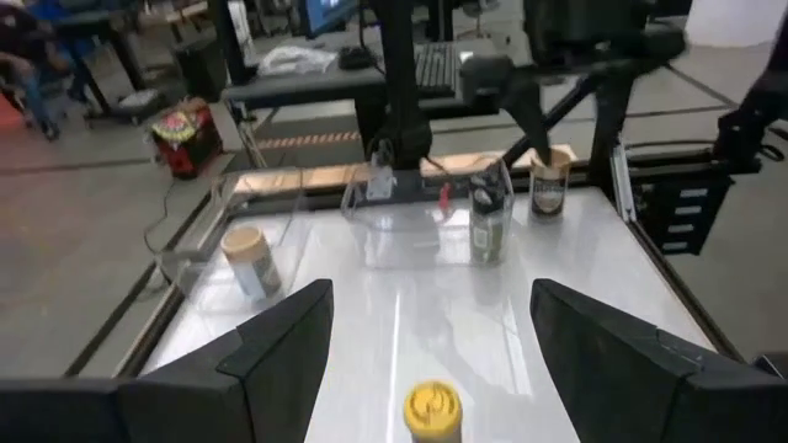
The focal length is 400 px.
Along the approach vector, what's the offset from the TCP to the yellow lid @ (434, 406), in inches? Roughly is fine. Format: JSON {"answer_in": 6}
